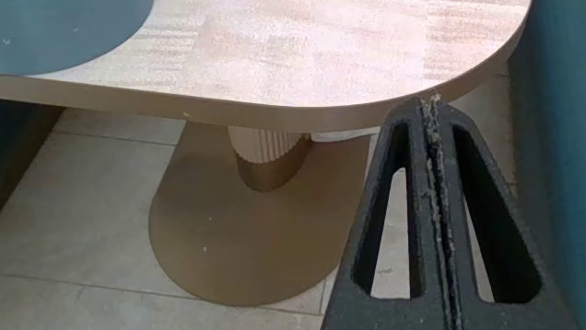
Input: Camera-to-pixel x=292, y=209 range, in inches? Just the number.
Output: 44.9
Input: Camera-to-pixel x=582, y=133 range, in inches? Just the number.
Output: 27.7
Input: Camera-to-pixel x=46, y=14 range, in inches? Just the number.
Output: 12.2
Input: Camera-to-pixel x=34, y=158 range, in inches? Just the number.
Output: 49.4
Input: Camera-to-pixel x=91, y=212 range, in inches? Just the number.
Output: 46.0
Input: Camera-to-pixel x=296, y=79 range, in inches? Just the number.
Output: 13.0
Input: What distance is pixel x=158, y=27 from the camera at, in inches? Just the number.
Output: 14.4
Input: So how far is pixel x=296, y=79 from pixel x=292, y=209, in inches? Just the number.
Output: 32.4
